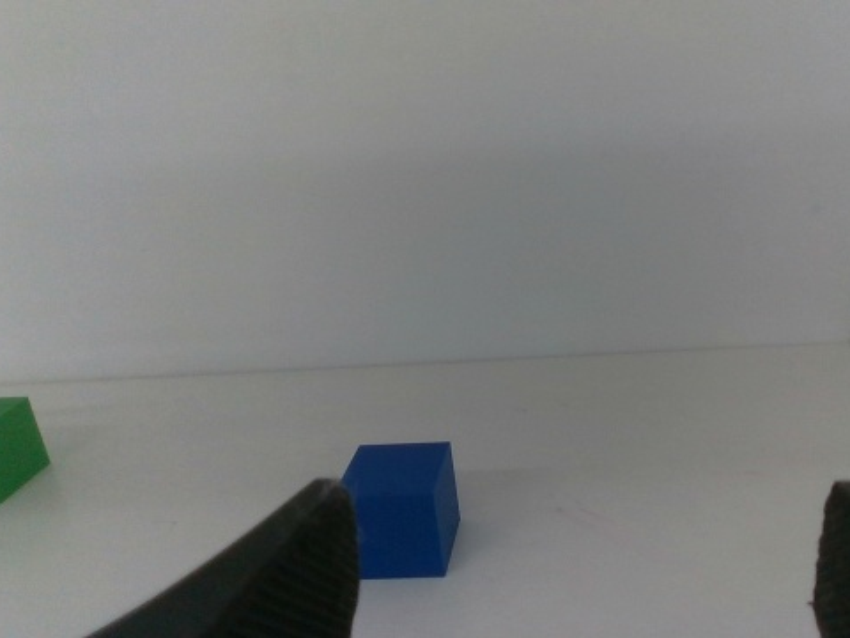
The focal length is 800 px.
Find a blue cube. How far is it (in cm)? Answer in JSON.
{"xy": [402, 507], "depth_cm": 39.3}
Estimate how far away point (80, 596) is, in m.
0.414
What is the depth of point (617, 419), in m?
0.565
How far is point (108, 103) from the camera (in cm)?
61.7
